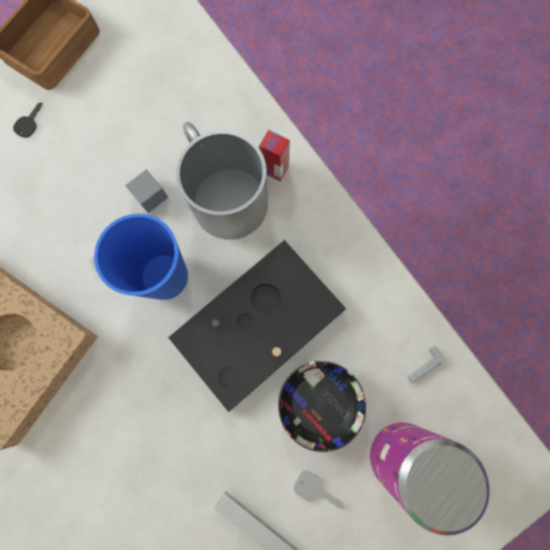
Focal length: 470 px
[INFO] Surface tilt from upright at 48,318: 90°
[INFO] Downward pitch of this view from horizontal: 79°
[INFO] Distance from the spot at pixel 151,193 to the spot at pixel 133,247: 0.066m
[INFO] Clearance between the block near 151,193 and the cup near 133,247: 0.044m
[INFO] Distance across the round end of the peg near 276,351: 0.008m
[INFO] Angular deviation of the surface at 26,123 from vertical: 90°
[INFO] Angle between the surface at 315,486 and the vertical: 89°
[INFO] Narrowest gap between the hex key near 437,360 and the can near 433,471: 0.038m
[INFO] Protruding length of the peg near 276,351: 0.025m
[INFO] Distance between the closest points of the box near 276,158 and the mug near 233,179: 0.007m
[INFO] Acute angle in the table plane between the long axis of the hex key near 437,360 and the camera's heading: 59°
